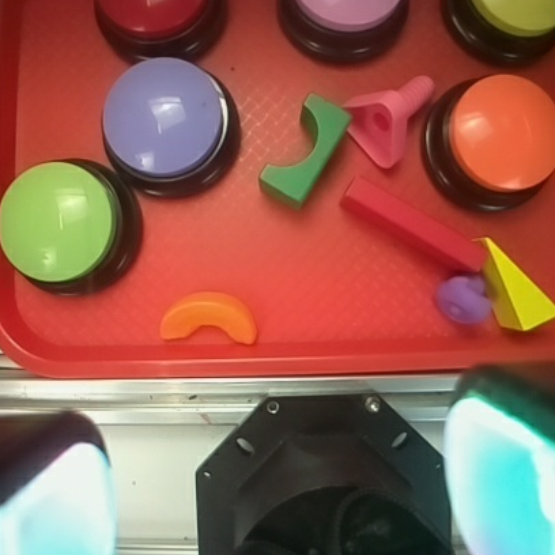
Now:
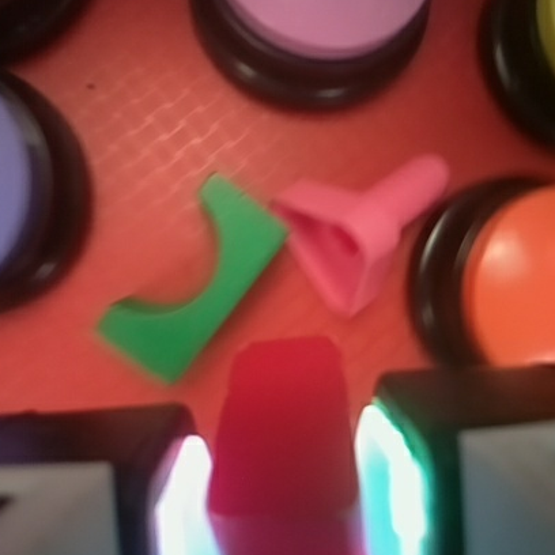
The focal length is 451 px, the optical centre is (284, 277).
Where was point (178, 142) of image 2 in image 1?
[282, 91]
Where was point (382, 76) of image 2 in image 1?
[388, 38]
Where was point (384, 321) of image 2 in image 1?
[412, 175]
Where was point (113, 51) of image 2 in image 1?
[242, 49]
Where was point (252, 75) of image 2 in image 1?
[318, 47]
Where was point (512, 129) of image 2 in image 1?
[470, 57]
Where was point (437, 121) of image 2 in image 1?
[424, 59]
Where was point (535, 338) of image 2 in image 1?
[496, 157]
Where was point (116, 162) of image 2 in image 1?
[251, 106]
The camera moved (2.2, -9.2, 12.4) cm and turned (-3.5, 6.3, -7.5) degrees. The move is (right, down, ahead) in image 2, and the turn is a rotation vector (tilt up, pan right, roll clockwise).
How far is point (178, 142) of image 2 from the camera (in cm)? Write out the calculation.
Match in image 1: (282, 91)
Lens distortion: small
With the camera's turn undone = (282, 91) rotated by (3.5, -6.3, 7.5) degrees = (259, 55)
Disparity in y = 55 - 142 = -87 px
Pixels from centre = 55 - 277 = -222 px
Depth = (focal length * move down - pixels from centre * move ahead) / disparity = (451 * (-9.2) - (-222) * 12.4) / (-87) = (-4149.2 - (-2752.8)) / (-87) = -1396.4 / (-87) = 16.1 cm
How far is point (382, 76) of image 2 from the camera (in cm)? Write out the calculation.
Match in image 1: (388, 38)
Lens distortion: too large to triangulate
Estimated depth: about 15.7 cm
